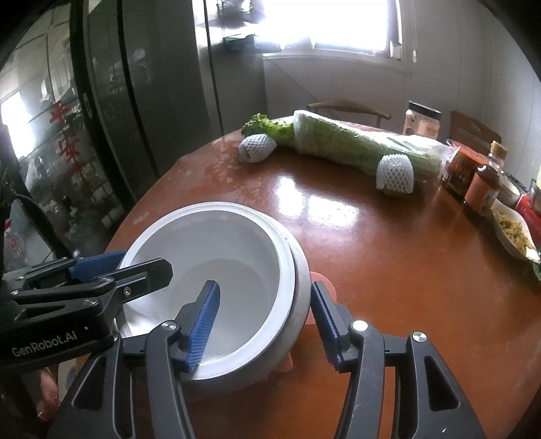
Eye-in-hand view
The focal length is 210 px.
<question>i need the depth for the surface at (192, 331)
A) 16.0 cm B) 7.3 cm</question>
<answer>B</answer>
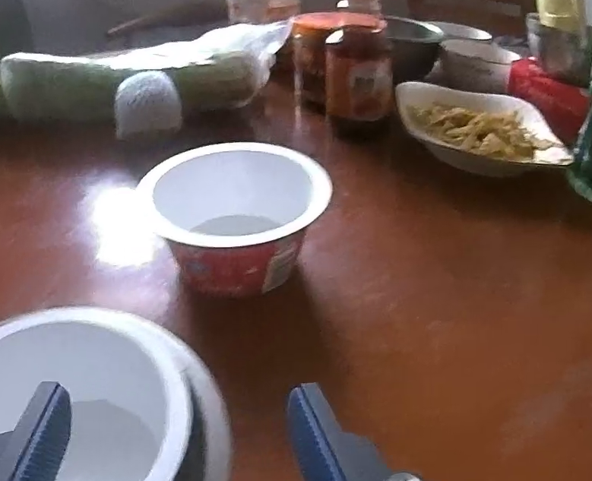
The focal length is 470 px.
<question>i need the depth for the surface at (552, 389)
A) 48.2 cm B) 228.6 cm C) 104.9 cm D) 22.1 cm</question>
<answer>D</answer>
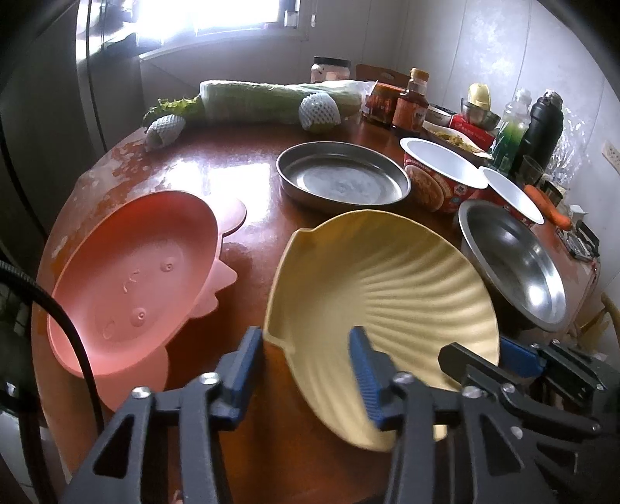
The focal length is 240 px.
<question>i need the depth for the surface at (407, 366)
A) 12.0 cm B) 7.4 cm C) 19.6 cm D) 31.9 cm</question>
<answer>A</answer>
